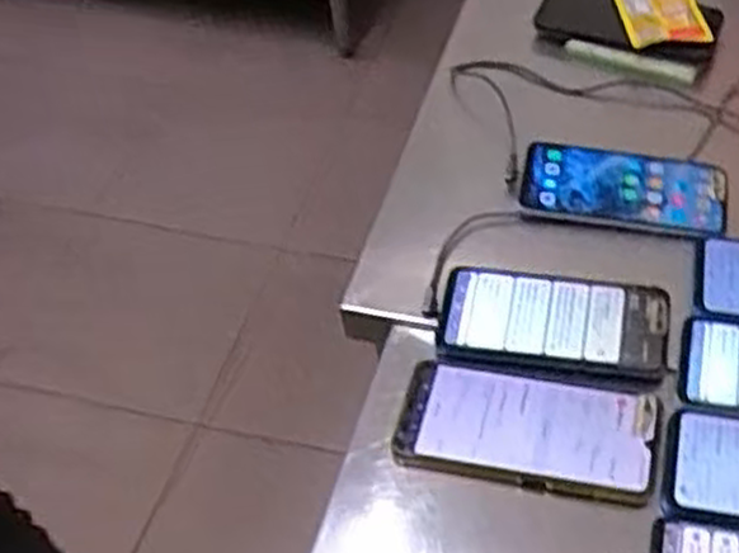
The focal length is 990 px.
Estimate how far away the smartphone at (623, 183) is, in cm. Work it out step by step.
Edge pixels: (522, 175), (727, 203)
Physical size across the line of sight ~ 16.5 cm
Apparent size = sqrt((727 - 522)**2 + (203 - 175)**2) = 207 px
Depth = focal length * physical size / apparent size = 990 * 16.5 / 207 = 78.9 cm
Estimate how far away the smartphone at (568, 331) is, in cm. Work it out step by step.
Edge pixels: (442, 309), (667, 335)
Physical size across the line of sight ~ 16.3 cm
Apparent size = sqrt((667 - 442)**2 + (335 - 309)**2) = 226 px
Depth = focal length * physical size / apparent size = 990 * 16.3 / 226 = 71.4 cm
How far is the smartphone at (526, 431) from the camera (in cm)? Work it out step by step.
Edge pixels: (399, 411), (655, 452)
Physical size across the line of sight ~ 17.1 cm
Apparent size = sqrt((655 - 399)**2 + (452 - 411)**2) = 259 px
Depth = focal length * physical size / apparent size = 990 * 17.1 / 259 = 65.4 cm
